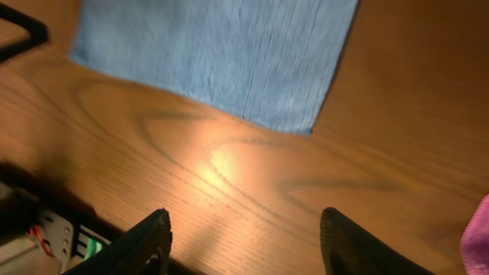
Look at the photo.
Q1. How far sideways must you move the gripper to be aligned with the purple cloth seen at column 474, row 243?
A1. Probably 0.198 meters right.

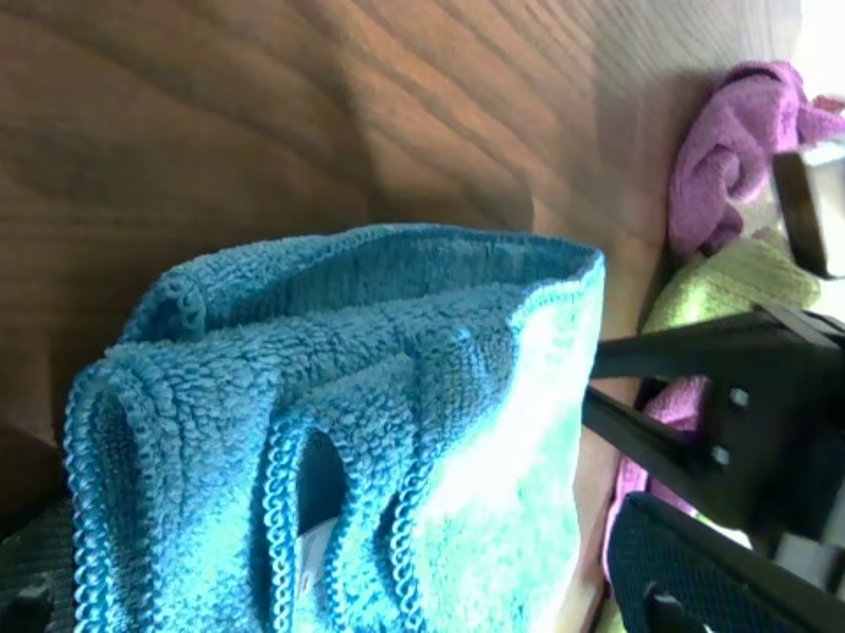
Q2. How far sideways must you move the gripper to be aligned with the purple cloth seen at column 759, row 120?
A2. Probably 0.256 meters right.

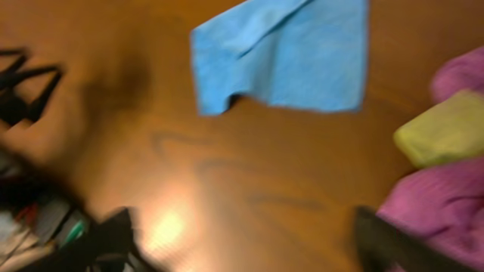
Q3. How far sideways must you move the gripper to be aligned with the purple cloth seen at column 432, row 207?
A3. Probably 0.244 meters right.

